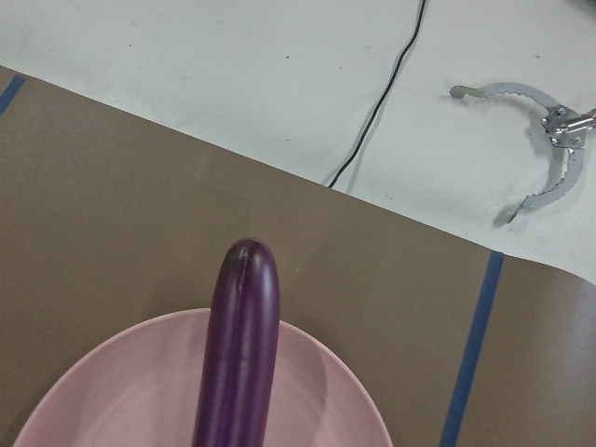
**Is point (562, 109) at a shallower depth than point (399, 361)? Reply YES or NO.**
NO

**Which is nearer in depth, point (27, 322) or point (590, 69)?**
point (27, 322)

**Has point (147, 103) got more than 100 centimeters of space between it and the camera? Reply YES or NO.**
NO

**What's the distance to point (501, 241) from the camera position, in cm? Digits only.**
43.1

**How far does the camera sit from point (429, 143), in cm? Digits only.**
46.2

